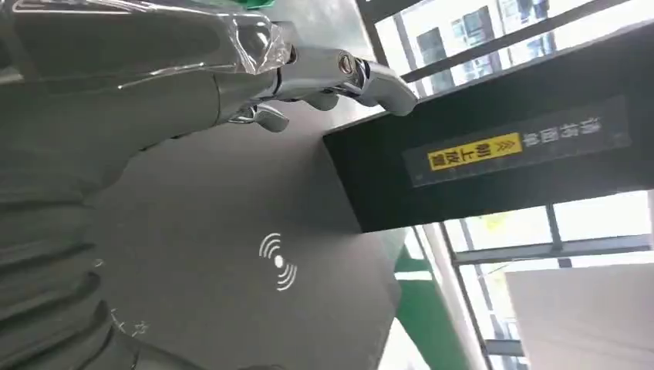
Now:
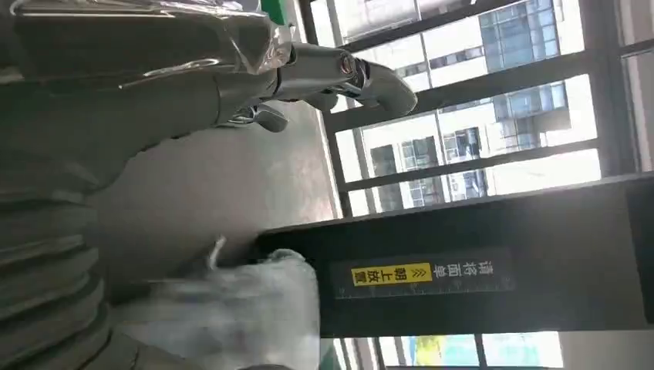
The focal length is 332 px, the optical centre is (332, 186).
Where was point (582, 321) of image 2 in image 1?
out of view
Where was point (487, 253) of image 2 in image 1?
[590, 109]
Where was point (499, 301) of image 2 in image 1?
[606, 160]
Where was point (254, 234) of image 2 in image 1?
[318, 136]
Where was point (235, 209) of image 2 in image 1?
[294, 112]
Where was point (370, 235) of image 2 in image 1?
[444, 113]
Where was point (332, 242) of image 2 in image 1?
[402, 129]
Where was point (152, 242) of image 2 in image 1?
[224, 153]
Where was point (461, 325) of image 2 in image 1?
[561, 192]
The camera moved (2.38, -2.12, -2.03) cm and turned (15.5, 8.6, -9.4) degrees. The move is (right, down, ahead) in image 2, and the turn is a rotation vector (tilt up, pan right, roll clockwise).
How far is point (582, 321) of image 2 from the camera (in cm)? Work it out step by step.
Match in image 1: out of view, so can't triangulate
Depth by eye ≈ 32.4 cm
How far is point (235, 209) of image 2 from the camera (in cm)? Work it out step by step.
Match in image 1: (294, 112)
Lens distortion: small
With the camera's turn undone = (294, 112) rotated by (-15.5, -8.6, 9.4) degrees = (249, 193)
Disparity in y = 193 − 209 = -16 px
Pixels from centre = 193 − 186 = 7 px
Depth = (focal length × move down − pixels from centre × move ahead) ÷ disparity = (332 × (-2.12) − 7 × (-2.03)) ÷ (-16) = (-703.84 − (-14.21)) ÷ (-16) = -689.63 ÷ (-16) = 43.1 cm
